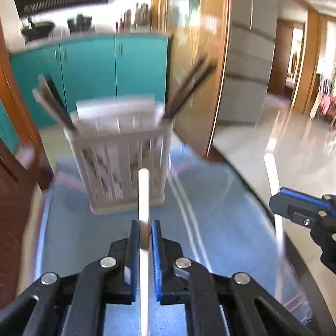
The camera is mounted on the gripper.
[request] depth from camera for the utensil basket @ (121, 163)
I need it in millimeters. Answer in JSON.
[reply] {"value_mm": 242}
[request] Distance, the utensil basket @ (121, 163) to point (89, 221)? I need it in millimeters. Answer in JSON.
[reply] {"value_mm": 125}
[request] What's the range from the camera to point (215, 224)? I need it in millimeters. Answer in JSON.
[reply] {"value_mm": 300}
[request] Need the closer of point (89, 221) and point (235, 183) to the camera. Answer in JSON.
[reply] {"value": "point (89, 221)"}
